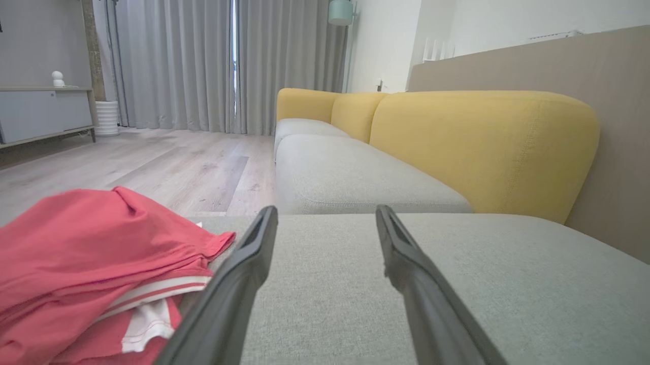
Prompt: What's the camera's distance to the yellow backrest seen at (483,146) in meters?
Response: 0.779 metres

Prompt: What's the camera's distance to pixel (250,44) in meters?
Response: 3.179 metres

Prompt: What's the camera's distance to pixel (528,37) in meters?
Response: 1.197 metres

